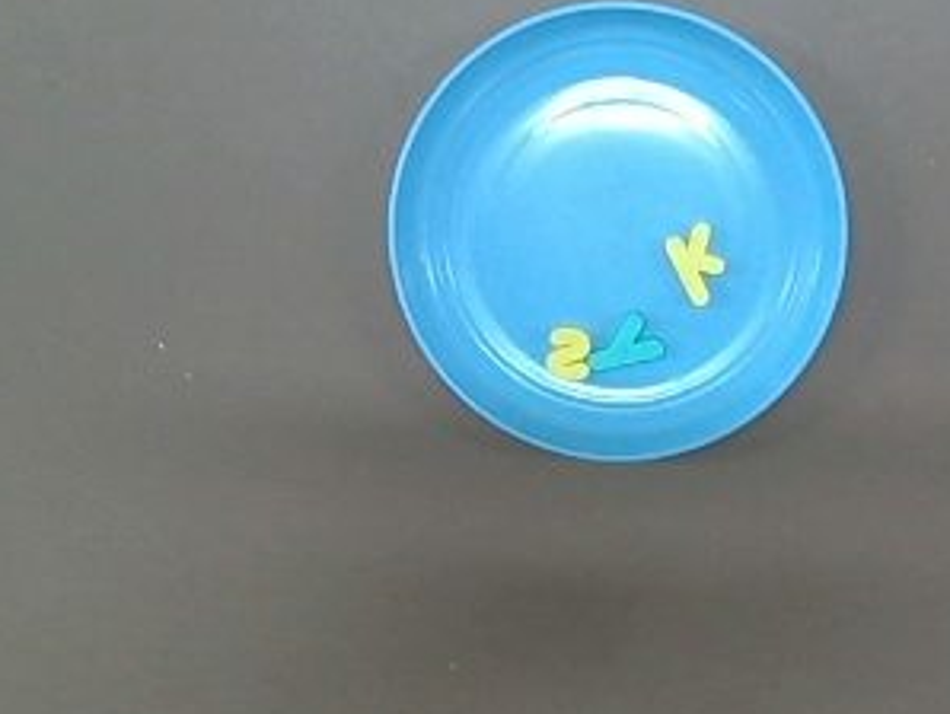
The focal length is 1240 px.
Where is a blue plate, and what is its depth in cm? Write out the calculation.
Pixel: (569, 192)
Endpoints: (387, 231), (849, 231)
Size in the image = 849 - 387 = 462 px
Physical size ≈ 19.9 cm
Distance from the camera = focal length * physical size / size in the image = 1240 * 19.9 / 462 = 53.4 cm
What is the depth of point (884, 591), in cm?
58.2
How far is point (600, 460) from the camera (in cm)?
54.8
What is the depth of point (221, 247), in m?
0.558
